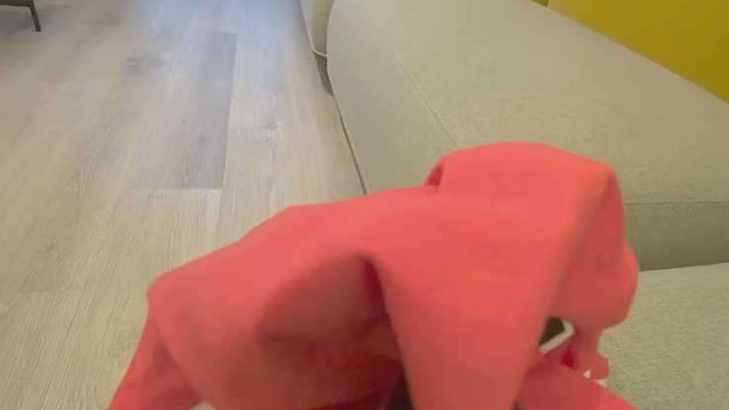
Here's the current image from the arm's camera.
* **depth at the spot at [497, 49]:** 79.2 cm.
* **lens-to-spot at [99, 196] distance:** 104.8 cm.
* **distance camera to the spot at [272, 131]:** 135.2 cm.
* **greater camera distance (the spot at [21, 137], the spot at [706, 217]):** The spot at [21, 137].
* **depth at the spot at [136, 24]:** 208.4 cm.
